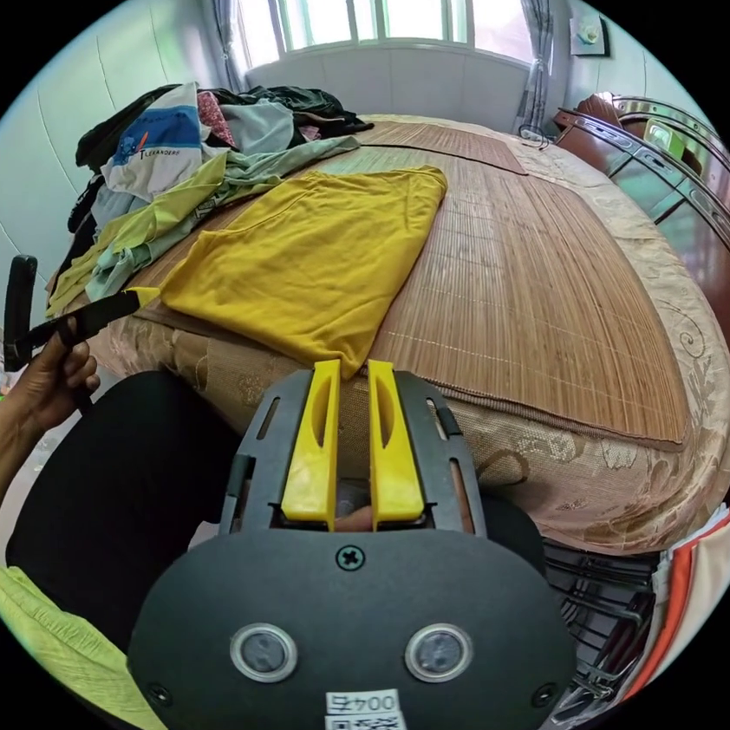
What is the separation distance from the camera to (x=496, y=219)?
14.43 inches

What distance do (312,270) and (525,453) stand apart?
300mm

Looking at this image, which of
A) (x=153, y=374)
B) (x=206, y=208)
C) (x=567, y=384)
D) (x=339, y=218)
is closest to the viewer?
(x=567, y=384)

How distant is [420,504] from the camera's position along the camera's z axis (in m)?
0.061

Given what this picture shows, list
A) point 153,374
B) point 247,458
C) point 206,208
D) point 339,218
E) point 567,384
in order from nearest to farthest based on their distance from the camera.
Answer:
point 247,458
point 567,384
point 153,374
point 339,218
point 206,208

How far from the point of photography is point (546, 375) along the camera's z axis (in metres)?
0.211

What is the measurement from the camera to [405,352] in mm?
225

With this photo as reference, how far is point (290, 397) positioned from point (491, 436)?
0.177m

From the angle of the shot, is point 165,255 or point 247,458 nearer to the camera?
point 247,458

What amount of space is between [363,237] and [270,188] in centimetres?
37.8

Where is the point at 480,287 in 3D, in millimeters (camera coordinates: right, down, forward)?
(143, -96, 273)

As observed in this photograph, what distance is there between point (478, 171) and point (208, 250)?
0.699 m

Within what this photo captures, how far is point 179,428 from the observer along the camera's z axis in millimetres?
224

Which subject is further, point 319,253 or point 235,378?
point 319,253

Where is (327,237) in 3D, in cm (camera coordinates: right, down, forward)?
(-5.0, -17.5, 30.6)

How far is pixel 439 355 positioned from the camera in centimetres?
22.3

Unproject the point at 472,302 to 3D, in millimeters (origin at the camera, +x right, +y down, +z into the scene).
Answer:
(124, -73, 261)

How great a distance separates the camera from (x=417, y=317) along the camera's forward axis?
24.6 cm

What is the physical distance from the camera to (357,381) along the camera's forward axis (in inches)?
8.36

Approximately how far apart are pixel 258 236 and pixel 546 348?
0.412m

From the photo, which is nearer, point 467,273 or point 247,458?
point 247,458

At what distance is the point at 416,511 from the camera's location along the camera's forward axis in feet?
0.194

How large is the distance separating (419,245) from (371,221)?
3.67 inches
